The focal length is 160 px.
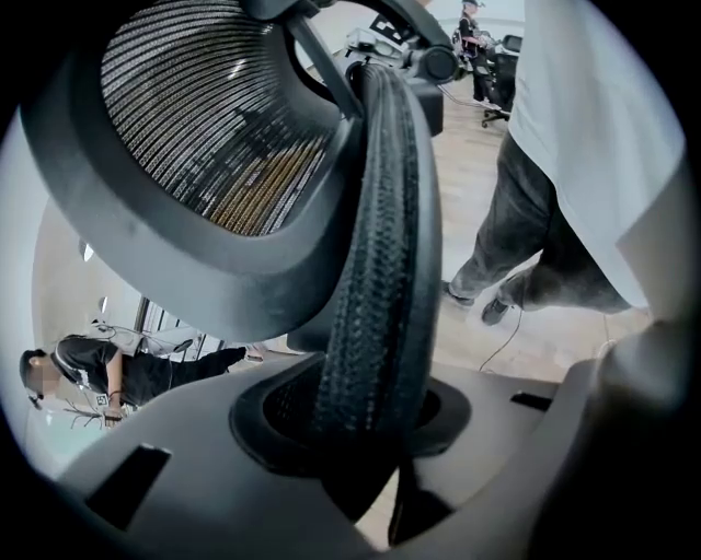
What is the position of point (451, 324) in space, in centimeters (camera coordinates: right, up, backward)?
(60.0, -29.2, -84.8)

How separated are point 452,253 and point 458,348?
59.7 cm

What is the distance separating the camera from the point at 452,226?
1.041 metres

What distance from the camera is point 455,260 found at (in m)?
0.961

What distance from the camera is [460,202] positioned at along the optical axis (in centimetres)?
107.0

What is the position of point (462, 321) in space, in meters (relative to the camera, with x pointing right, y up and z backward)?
(0.660, -0.271, -0.826)

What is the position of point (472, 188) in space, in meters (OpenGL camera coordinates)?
(1.006, 0.696, -1.065)

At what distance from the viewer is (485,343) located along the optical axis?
72.5cm

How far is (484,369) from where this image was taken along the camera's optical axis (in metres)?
0.681

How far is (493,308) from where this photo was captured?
718 millimetres

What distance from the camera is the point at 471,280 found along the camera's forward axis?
24.68 inches

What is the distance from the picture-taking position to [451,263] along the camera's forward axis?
3.165ft

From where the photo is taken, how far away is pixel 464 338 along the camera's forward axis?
0.788 m
